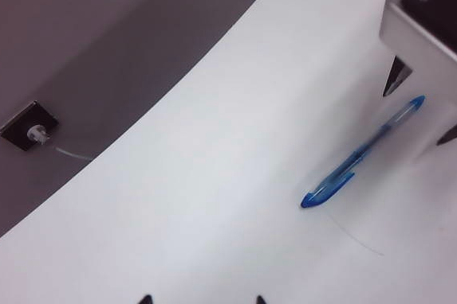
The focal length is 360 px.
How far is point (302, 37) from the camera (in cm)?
36.5
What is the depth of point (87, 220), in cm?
31.1
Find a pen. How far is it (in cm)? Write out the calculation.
Position in the image: (364, 152)
Edge pixels: (304, 208), (423, 101)
Size in the image = sqrt((423 - 304)**2 + (208 - 101)**2) = 160 px
Physical size ~ 14.9 cm
Depth = focal length * physical size / size in the image = 360 * 14.9 / 160 = 33.5 cm
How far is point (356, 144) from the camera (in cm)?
32.1
